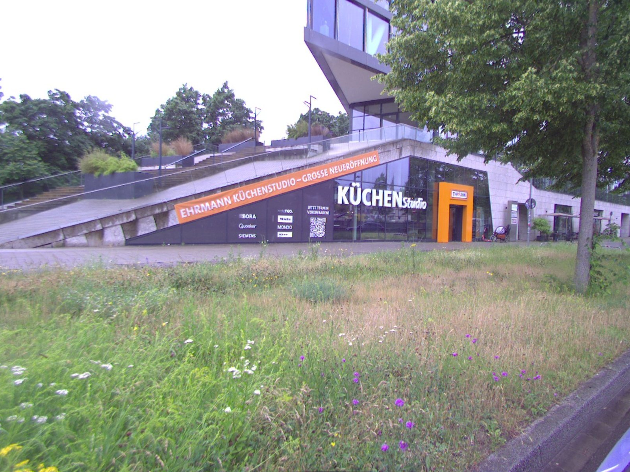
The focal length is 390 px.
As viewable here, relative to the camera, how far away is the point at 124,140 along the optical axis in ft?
144

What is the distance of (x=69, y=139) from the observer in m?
37.2

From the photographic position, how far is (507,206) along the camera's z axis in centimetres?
3291

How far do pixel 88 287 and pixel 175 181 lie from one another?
15.7 metres

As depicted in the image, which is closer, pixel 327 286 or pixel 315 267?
pixel 327 286

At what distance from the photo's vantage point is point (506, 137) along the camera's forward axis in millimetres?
10253

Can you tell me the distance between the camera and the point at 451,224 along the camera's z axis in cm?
2928

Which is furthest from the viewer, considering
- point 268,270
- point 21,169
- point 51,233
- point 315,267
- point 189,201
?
point 21,169

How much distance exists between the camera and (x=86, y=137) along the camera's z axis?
40939mm

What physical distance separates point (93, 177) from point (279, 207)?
8.94 metres

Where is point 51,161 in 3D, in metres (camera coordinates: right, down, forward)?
(-23.52, -6.39, 35.94)

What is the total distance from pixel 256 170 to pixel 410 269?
1287 centimetres

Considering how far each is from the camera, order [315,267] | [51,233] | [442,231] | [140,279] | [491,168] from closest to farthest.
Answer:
[140,279]
[315,267]
[51,233]
[442,231]
[491,168]

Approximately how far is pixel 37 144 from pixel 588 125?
133ft

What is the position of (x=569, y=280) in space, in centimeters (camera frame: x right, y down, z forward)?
(500, 85, 748)

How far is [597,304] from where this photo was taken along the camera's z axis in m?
6.22

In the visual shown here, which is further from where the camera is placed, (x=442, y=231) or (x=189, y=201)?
(x=442, y=231)

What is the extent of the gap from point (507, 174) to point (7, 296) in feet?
114

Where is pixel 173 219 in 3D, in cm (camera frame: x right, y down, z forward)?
(-581, -65, 1636)

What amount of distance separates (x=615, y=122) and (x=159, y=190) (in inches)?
690

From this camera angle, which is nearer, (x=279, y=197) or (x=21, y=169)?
(x=279, y=197)

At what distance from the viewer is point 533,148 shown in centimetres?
745

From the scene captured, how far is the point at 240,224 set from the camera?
18.1 meters
